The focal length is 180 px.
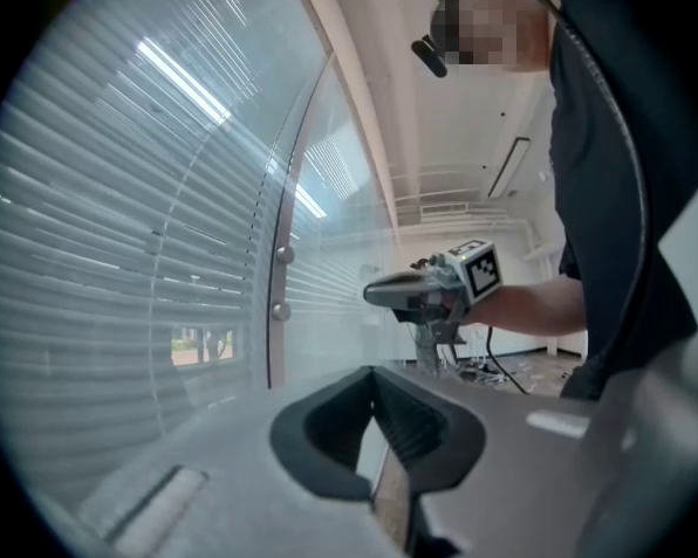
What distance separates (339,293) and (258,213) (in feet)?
1.193

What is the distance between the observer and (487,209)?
2.728m

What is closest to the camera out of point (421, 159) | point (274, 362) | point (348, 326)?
point (274, 362)

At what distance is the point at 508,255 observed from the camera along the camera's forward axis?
2.776 meters

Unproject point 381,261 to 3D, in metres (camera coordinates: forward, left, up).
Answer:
(1.375, -0.253, 0.140)

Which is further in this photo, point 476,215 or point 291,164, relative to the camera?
point 476,215

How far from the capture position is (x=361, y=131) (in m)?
1.037

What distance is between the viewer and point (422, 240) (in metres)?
3.638

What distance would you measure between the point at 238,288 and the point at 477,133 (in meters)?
3.133

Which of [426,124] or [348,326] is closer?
[348,326]

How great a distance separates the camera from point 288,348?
0.336m

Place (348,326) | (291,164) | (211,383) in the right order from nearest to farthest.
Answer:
(211,383) < (291,164) < (348,326)

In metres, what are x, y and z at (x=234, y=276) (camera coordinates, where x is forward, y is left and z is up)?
(0.245, 0.173, 0.004)

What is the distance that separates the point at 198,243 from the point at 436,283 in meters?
0.324

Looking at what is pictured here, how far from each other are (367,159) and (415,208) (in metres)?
2.561

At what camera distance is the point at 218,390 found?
0.191 meters

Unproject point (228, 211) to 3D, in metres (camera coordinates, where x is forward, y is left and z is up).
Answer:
(0.237, 0.185, 0.104)

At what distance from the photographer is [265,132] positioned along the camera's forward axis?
291 millimetres

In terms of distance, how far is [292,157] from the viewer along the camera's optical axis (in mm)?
373

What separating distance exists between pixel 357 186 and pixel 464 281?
2.877 ft

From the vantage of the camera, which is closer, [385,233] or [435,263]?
[435,263]

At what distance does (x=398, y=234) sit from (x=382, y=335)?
262.8 cm

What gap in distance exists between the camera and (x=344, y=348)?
594mm
